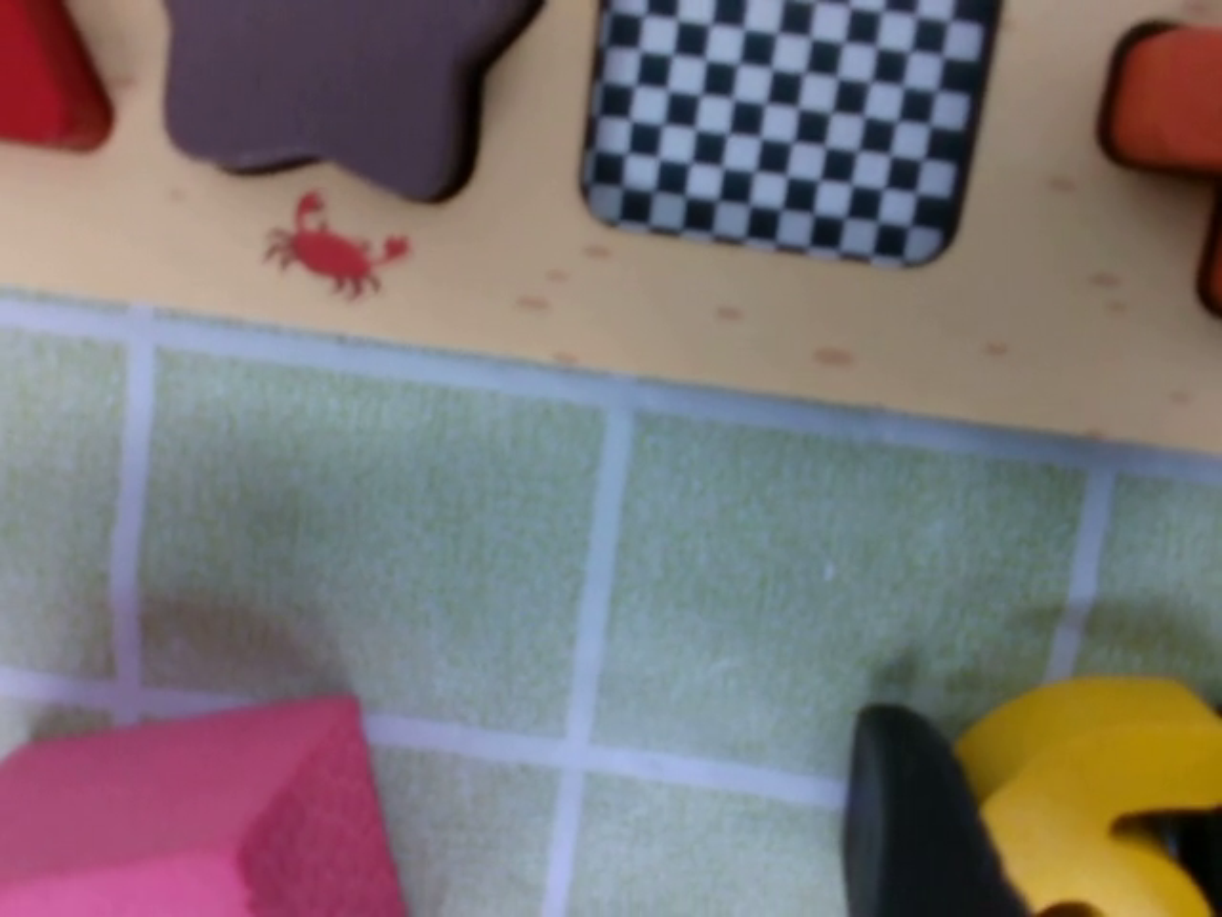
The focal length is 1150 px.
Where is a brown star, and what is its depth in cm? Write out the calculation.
Pixel: (358, 85)
Edges: (167, 100), (478, 100)
Size in the image = 478 − 167 = 311 px
Physical size ≈ 2.8 cm
Distance = focal length × physical size ÷ size in the image = 1150 × 2.8 ÷ 311 = 10.4 cm
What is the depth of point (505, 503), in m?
0.127
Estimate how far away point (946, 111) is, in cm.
11.0
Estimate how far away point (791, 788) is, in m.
0.135
